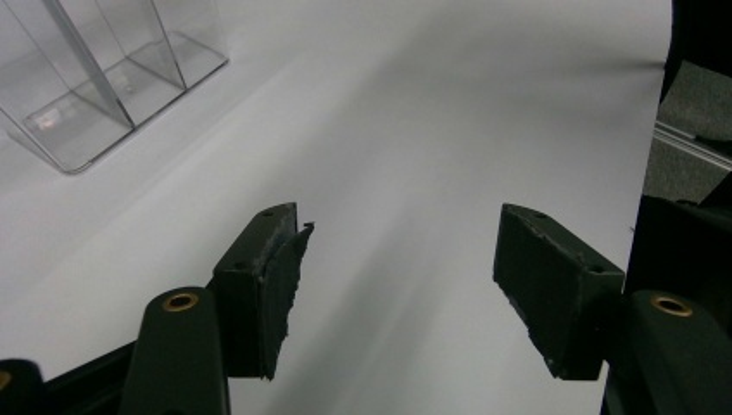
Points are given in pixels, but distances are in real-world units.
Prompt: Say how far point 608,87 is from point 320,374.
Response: It comes to 29.8 centimeters.

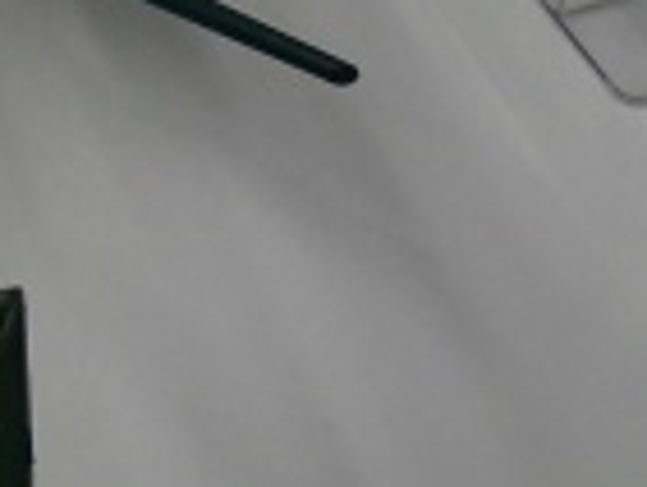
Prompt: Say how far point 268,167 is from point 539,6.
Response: It comes to 11.4 centimeters.

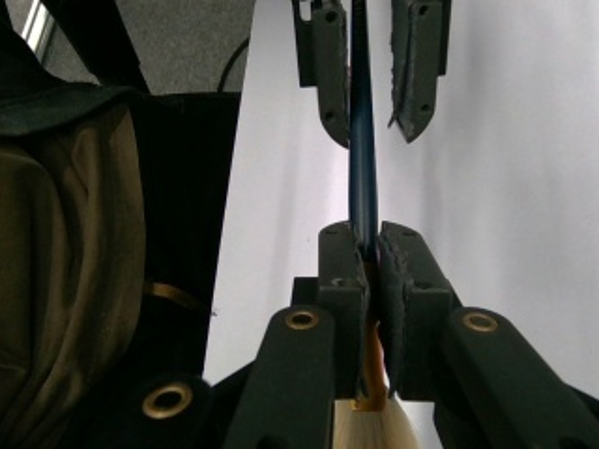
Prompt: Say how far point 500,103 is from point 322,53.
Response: It comes to 14.6 centimeters.

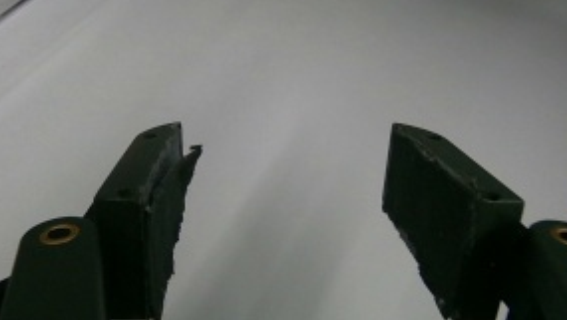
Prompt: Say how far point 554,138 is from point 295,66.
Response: It comes to 13.3 centimeters.

